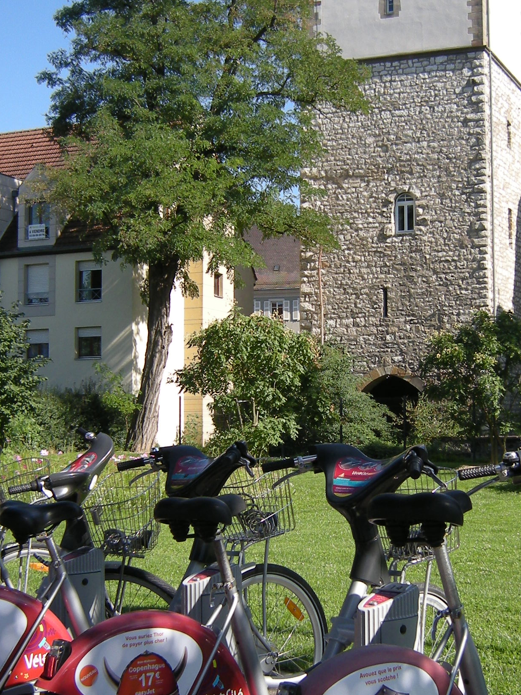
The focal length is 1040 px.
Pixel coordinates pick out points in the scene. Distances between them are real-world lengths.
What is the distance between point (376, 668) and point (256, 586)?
1901mm

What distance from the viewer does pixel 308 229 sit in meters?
29.5

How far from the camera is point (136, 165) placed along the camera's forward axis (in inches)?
1042

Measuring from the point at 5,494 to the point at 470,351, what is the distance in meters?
23.1

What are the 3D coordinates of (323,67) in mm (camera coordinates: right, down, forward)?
(1788, -7813, 29453)

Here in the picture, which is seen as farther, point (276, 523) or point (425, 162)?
point (425, 162)

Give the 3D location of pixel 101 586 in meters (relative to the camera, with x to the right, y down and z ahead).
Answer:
(-0.76, 1.14, 4.95)

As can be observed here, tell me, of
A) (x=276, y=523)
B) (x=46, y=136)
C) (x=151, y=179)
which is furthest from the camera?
(x=46, y=136)

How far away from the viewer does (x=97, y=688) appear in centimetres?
336

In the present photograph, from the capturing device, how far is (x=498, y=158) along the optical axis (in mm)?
32305

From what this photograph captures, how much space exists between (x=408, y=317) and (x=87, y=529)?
27.4 m

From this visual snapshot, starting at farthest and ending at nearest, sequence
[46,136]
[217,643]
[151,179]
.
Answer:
[46,136] → [151,179] → [217,643]

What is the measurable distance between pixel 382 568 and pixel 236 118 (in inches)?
984

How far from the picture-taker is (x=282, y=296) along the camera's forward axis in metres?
50.3

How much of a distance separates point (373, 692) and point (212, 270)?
26794 mm

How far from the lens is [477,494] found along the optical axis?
1590 centimetres

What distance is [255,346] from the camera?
25.5 meters

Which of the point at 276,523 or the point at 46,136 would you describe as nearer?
the point at 276,523

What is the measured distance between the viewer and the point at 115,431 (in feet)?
112

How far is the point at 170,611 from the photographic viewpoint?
3753 mm

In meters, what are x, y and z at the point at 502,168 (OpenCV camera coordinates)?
(7.62, -5.63, 32.66)

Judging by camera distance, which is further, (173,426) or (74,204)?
(173,426)

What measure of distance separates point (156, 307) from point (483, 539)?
20.1 m
